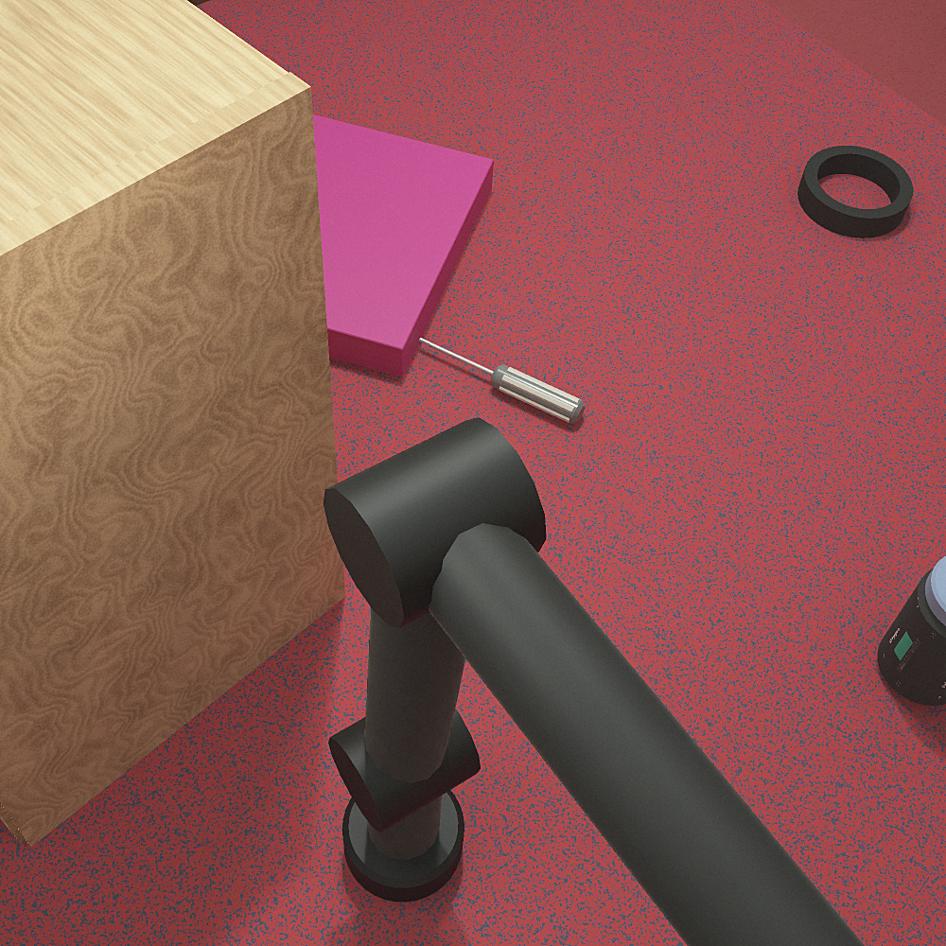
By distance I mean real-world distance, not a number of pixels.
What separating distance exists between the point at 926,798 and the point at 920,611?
0.417 feet

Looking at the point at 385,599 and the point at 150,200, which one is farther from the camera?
the point at 150,200

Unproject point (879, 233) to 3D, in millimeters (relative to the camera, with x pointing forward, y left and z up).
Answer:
(1129, -370, 218)

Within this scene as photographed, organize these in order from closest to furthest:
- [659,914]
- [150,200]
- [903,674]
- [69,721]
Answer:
1. [150,200]
2. [69,721]
3. [659,914]
4. [903,674]

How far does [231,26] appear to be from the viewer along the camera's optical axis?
1272mm

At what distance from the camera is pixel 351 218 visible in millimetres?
1062

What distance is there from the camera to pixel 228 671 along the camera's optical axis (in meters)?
0.820

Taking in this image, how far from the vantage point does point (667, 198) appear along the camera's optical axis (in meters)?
1.150

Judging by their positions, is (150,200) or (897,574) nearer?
(150,200)

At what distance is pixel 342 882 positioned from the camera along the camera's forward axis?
76.5 centimetres

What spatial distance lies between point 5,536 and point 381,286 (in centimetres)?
50.4

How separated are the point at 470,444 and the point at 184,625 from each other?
1.170ft

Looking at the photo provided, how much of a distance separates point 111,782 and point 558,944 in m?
0.299

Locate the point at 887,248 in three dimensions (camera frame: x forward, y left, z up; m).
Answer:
(1.124, -0.376, 0.204)

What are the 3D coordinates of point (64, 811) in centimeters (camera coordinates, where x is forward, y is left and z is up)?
(77.2, 25.4, -21.0)

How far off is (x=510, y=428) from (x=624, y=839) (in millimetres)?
604

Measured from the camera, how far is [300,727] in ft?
2.703

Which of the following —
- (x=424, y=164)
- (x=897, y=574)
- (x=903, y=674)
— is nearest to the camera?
(x=903, y=674)

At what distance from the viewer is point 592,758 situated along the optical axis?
401 mm

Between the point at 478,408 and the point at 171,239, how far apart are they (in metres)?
0.483

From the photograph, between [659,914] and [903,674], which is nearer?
[659,914]

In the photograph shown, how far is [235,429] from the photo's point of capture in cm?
65.3

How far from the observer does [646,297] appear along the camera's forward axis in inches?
42.25
